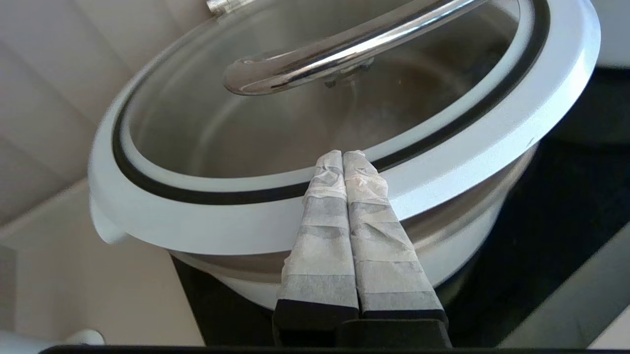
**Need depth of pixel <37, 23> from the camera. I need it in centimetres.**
29.9 cm, roughly.

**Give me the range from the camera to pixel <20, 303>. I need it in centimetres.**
About 33.8 cm.

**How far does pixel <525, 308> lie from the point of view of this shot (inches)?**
The depth is 9.0 in.

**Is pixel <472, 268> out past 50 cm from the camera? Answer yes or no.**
no

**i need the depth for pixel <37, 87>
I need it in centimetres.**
I'd say 33.1 cm.

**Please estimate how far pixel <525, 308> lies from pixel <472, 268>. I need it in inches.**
roughly 1.7 in

